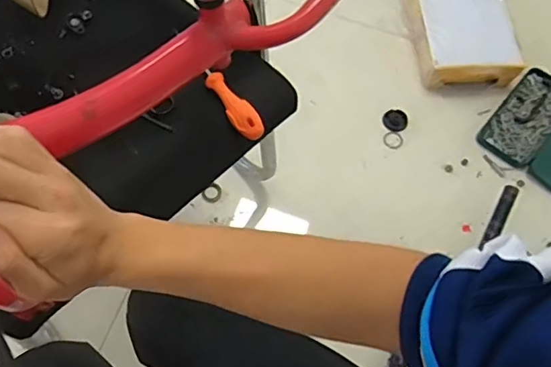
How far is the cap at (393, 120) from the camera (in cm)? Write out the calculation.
Edges: (381, 120), (408, 120)
Actual size ~ 5.6 cm
Size in the image = 408 - 381 = 27 px
Focal length ~ 530 px
Distance = focal length * actual size / size in the image = 530 * 5.6 / 27 = 109.9 cm
